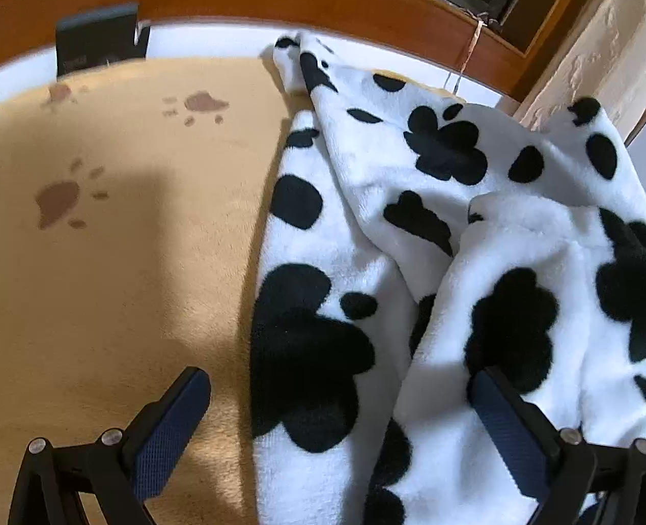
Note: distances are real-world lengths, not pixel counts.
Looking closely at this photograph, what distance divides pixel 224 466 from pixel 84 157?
0.229 m

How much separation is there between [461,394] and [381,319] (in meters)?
0.056

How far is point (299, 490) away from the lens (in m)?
0.093

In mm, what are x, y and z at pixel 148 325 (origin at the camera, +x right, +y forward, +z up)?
(-84, 131, -29)

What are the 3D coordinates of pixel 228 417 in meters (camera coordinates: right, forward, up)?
(-0.041, 0.119, -0.066)

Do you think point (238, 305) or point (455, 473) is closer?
point (455, 473)

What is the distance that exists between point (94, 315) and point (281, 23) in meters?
0.396

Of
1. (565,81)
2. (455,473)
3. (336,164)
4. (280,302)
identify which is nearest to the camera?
(455,473)

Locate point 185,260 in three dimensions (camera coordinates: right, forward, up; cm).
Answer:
(-7.4, 15.7, 0.2)

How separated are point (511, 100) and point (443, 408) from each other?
76.5cm

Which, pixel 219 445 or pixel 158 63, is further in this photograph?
pixel 158 63

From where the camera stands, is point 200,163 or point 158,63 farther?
point 158,63

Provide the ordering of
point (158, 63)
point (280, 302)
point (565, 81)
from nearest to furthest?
point (280, 302), point (158, 63), point (565, 81)

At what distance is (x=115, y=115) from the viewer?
215mm

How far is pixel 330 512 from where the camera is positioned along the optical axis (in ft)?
0.294

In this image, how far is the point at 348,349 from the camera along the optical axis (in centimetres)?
13.2

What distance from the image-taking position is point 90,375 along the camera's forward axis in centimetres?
10.8

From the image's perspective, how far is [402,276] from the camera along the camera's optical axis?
157 millimetres

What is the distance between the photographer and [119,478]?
0.047 meters

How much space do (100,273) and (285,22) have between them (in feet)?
1.233

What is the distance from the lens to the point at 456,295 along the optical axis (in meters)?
0.111

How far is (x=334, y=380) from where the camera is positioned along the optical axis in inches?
4.83

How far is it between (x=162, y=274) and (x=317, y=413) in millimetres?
104
